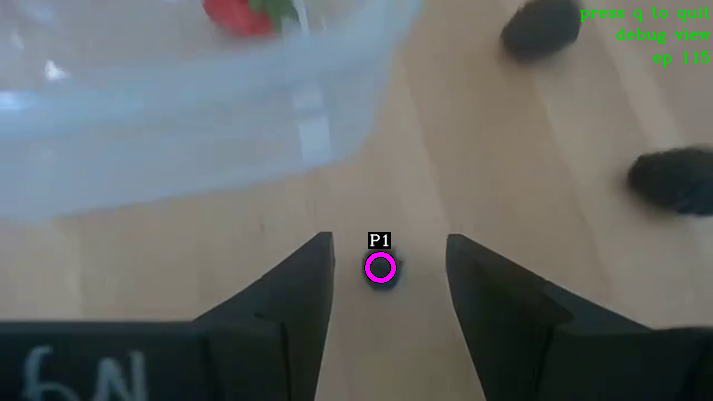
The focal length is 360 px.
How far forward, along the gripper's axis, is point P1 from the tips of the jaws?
1.1 centimetres.
